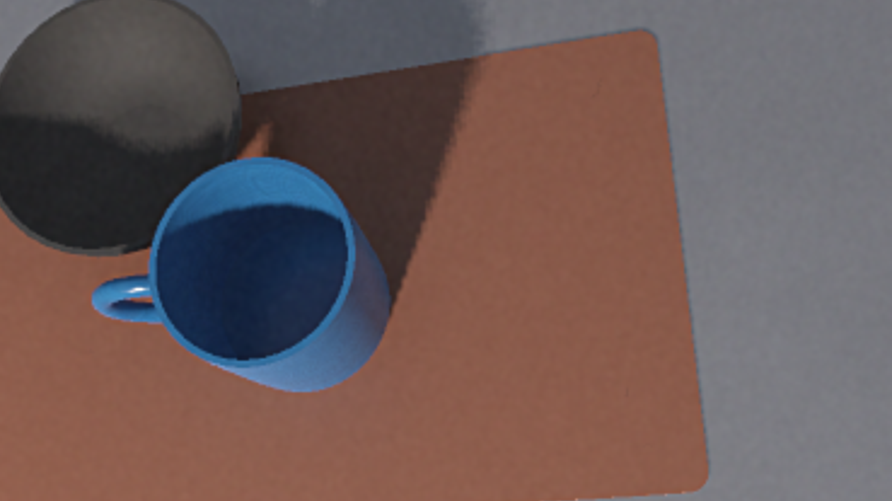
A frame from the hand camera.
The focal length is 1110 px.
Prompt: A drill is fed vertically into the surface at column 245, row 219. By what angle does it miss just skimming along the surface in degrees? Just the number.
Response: 2

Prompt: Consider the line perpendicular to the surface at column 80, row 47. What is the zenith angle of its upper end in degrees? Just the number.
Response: 61

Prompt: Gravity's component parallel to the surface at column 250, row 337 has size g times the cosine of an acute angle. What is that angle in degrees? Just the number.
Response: 90

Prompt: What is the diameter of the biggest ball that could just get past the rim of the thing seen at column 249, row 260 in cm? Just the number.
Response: 8.4

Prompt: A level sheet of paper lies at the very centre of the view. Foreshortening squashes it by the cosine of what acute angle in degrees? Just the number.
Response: 19

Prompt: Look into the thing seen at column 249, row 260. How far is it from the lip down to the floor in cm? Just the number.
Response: 7.4

